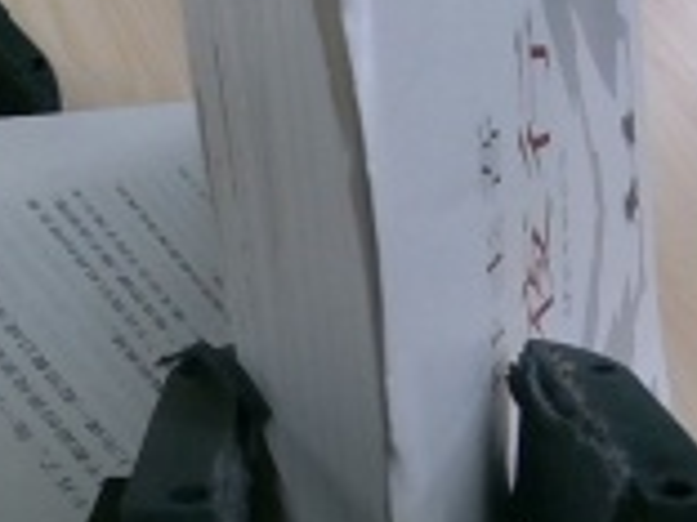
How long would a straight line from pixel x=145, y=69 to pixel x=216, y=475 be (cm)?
Around 23.8 cm, point to point.

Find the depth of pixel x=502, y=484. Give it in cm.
Depth: 11.2 cm.

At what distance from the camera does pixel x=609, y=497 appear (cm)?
7.9 cm or so.

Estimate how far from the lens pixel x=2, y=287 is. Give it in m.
Close to 0.164 m.

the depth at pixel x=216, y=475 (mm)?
I'd say 77 mm.

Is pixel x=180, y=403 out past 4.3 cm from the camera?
yes

